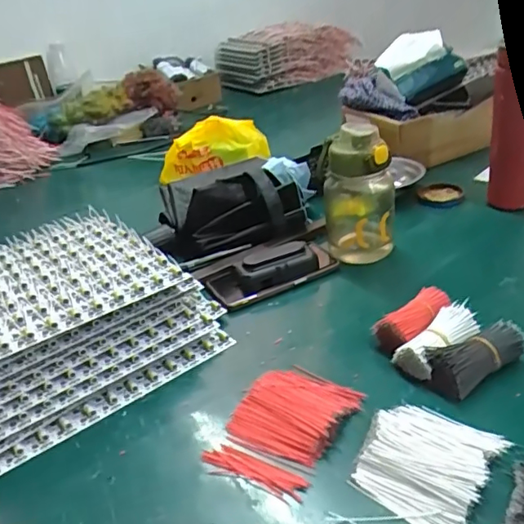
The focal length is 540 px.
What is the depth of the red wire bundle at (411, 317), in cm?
55.8
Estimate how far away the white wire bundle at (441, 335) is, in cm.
51.9
